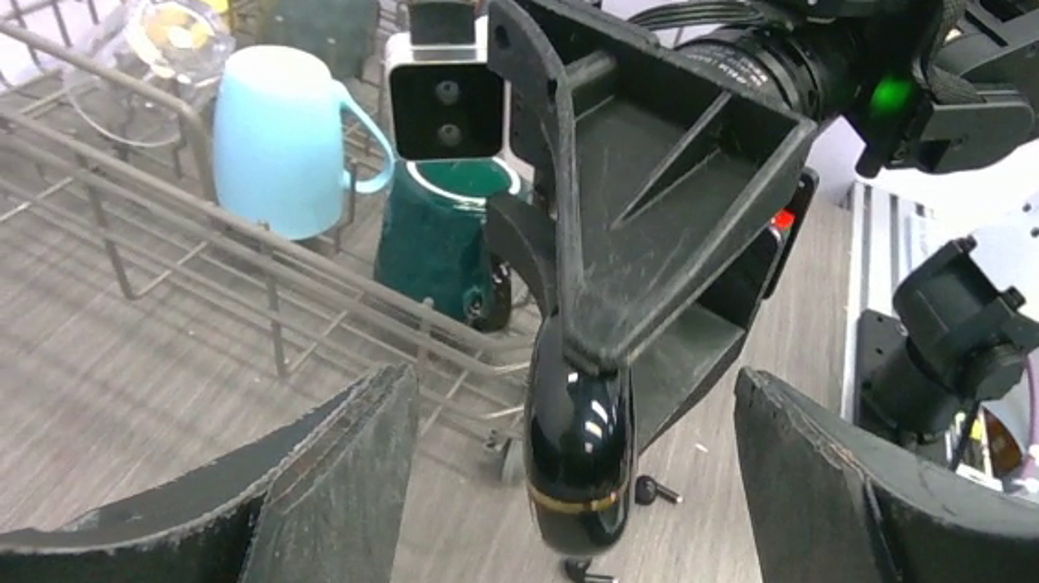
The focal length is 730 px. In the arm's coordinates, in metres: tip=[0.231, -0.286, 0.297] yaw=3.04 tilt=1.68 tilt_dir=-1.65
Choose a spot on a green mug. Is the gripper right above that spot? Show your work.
Green mug: at (432, 251)
Spot straight below the gripper: (576, 382)
Error right in the image ≈ -0.054 m
Error up in the image ≈ 0.234 m
Image right, in the arm's axes = (cos(yaw), sin(yaw)) = (cos(3.04), sin(3.04)) = (-0.995, 0.101)
Image up, in the arm's axes = (-sin(yaw), cos(yaw)) = (-0.101, -0.995)
Move = error right × image right + error up × image up = -0.054 × (-0.995, 0.101) + 0.234 × (-0.101, -0.995) = (0.030, -0.238) m
Goal = tip + move = (0.231, -0.286) + (0.030, -0.238) = (0.261, -0.524) m
Length of the move = √(0.030² + (-0.238)²) = 0.240 m
Lined up (within 0.02 m)? 0.240 ≥ 0.02, so no
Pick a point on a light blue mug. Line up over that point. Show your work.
Light blue mug: at (281, 174)
Spot straight below the gripper: (576, 382)
Error right in the image ≈ -0.156 m
Error up in the image ≈ 0.284 m
Image right, in the arm's axes = (cos(yaw), sin(yaw)) = (cos(3.04), sin(3.04)) = (-0.995, 0.101)
Image up, in the arm's axes = (-sin(yaw), cos(yaw)) = (-0.101, -0.995)
Move = error right × image right + error up × image up = -0.156 × (-0.995, 0.101) + 0.284 × (-0.101, -0.995) = (0.127, -0.298) m
Goal = tip + move = (0.231, -0.286) + (0.127, -0.298) = (0.358, -0.584) m
Length of the move = √(0.127² + (-0.298)²) = 0.324 m
Lined up already (within 0.02 m)? 0.324 ≥ 0.02, so no
